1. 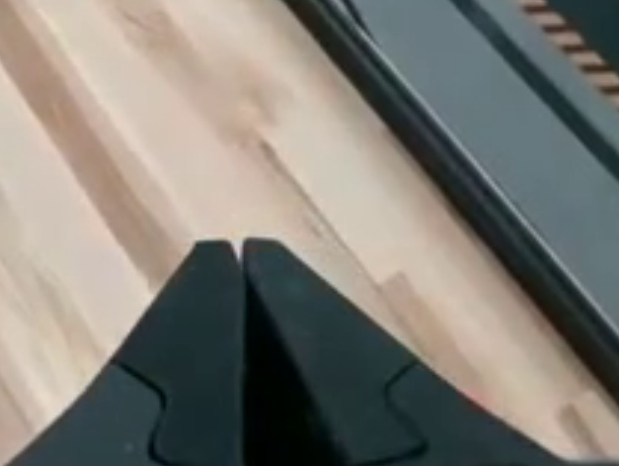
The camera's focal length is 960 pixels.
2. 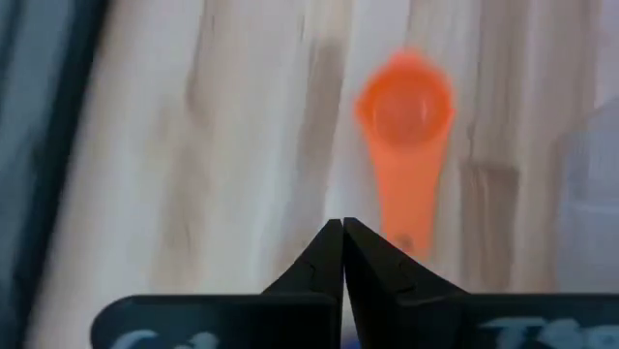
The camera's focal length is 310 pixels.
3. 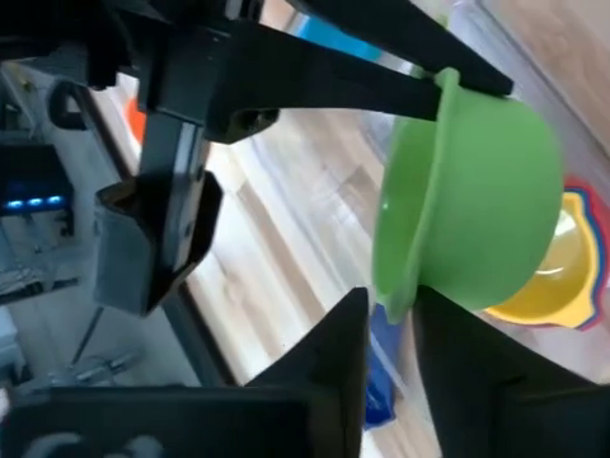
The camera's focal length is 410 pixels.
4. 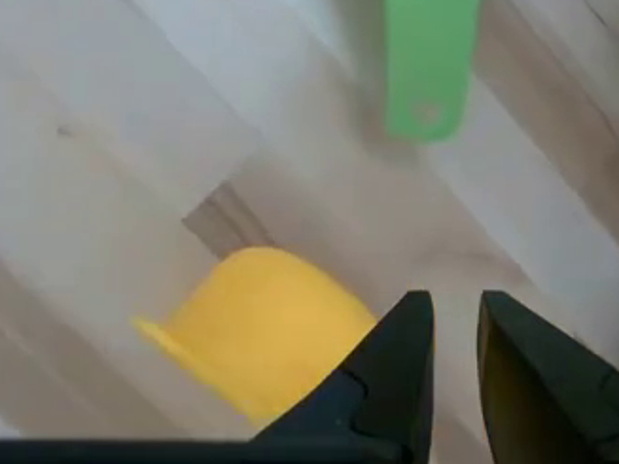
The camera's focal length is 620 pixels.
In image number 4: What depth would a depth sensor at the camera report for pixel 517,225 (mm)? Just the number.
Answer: 267
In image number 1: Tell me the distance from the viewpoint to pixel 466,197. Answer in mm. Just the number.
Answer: 665
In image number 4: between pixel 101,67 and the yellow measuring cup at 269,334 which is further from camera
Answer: pixel 101,67
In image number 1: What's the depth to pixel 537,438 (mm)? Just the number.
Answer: 601
